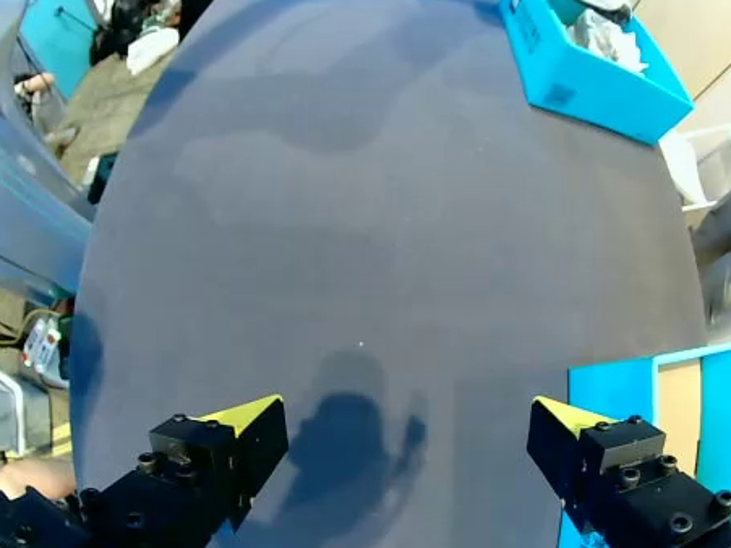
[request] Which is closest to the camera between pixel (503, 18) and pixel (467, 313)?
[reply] pixel (467, 313)
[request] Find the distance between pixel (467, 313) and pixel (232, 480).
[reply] 32.1 centimeters
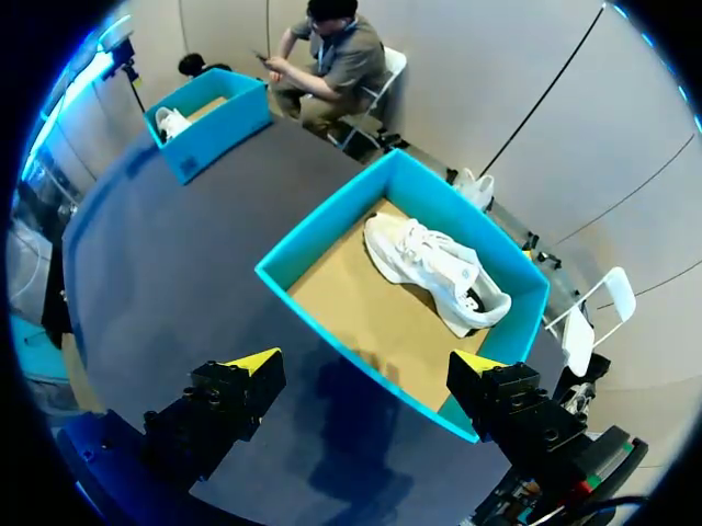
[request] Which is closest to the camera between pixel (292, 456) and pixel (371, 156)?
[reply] pixel (292, 456)
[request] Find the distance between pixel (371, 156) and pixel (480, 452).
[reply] 172.2 centimeters
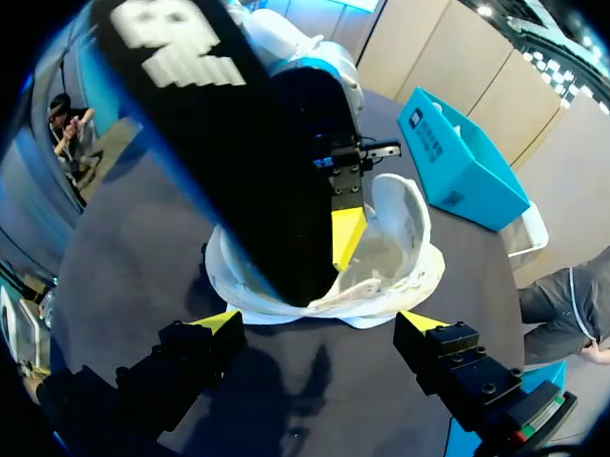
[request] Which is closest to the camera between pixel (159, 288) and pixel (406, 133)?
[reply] pixel (159, 288)
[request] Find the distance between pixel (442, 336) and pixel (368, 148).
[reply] 15.3 centimeters
